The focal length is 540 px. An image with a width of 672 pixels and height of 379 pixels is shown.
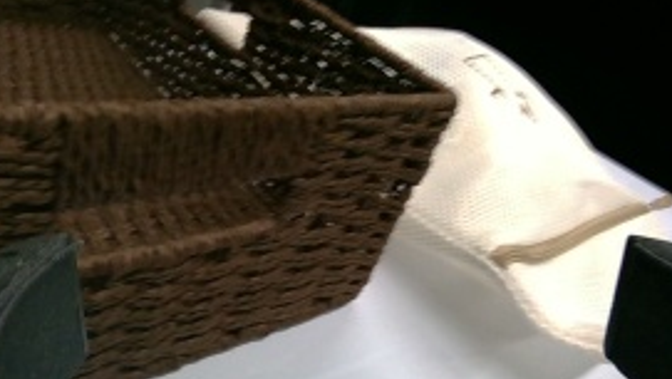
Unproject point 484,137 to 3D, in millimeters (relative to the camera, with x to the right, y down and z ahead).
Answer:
(88, -31, 333)

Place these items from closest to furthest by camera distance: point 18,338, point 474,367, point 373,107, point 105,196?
1. point 18,338
2. point 105,196
3. point 373,107
4. point 474,367

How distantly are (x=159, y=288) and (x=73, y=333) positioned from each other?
10.3 centimetres

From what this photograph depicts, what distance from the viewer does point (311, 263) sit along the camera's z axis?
0.235 m

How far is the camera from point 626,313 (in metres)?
0.089

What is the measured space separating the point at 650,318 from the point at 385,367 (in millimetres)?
188

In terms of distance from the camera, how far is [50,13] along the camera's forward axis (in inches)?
16.98

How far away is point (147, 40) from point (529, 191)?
0.297 meters

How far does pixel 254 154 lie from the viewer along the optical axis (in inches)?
6.66

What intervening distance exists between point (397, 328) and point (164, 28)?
27.4 cm

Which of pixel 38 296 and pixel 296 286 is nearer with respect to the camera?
pixel 38 296

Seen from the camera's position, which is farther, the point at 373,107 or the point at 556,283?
the point at 556,283

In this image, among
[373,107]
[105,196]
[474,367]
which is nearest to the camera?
[105,196]

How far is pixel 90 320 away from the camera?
164 mm

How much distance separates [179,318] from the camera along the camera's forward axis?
19.5cm

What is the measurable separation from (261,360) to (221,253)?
6.9 centimetres

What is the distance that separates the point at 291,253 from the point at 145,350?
0.068m

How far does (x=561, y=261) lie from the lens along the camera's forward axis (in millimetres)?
308

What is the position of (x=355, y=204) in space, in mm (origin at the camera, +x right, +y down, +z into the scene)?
(8, 7, 233)

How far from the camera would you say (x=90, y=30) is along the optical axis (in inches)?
17.70

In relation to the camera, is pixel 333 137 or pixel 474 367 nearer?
pixel 333 137

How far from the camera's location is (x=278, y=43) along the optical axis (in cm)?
30.9

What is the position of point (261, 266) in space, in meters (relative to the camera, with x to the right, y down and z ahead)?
(-0.030, 0.031, 0.211)
